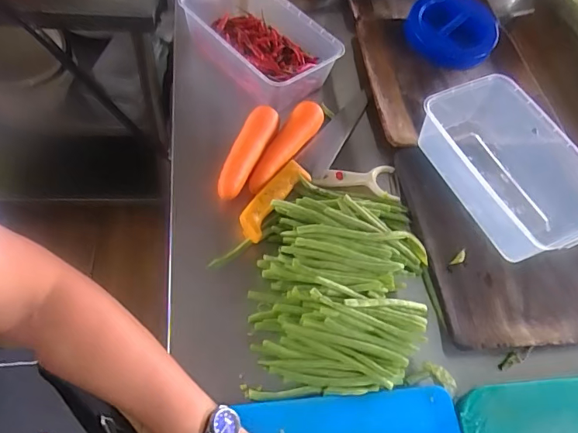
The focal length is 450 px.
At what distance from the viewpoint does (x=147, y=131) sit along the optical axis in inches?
42.18

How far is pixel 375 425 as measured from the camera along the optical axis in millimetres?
477

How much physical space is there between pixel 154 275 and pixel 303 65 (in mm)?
944

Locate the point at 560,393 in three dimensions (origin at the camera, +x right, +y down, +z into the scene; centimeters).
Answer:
(30.0, 19.6, 51.9)

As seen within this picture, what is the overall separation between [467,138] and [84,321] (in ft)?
1.994

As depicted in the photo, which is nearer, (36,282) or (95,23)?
(36,282)

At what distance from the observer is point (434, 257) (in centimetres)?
60.5

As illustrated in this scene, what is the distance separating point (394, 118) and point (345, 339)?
1.280ft

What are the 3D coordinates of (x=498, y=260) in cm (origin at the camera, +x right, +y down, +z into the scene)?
(28.3, 5.9, 62.6)

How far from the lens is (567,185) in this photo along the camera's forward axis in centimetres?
64.1

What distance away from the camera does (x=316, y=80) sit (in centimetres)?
72.7

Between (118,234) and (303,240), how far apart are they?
3.377 ft

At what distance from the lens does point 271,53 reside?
0.735 m

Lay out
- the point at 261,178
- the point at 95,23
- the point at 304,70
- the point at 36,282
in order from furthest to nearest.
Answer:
the point at 95,23
the point at 304,70
the point at 261,178
the point at 36,282

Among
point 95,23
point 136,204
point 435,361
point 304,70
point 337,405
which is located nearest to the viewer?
point 337,405

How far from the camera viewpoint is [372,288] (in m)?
0.541

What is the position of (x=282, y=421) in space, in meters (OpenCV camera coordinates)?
(-0.007, 0.211, 0.473)

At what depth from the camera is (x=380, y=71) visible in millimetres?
789

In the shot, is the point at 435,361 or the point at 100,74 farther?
the point at 100,74

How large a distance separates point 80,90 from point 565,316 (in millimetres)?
1043

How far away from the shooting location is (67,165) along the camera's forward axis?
121.2cm

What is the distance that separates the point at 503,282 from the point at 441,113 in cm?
28.6

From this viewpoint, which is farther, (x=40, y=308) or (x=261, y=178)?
(x=261, y=178)
